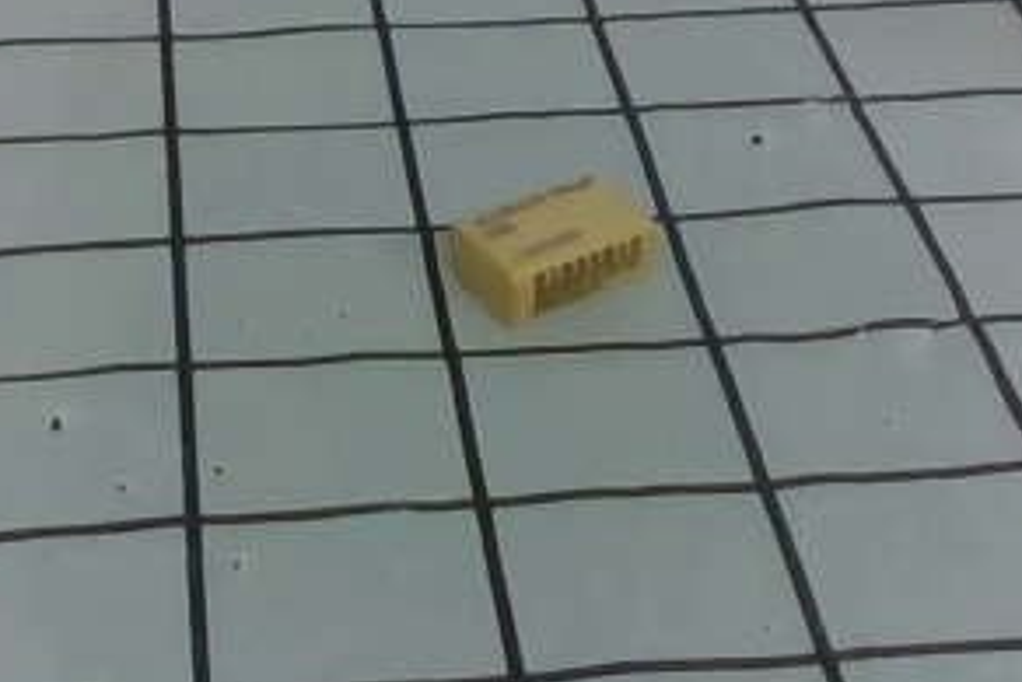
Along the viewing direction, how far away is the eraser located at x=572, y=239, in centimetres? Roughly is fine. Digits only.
41

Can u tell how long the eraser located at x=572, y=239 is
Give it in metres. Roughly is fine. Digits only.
0.04

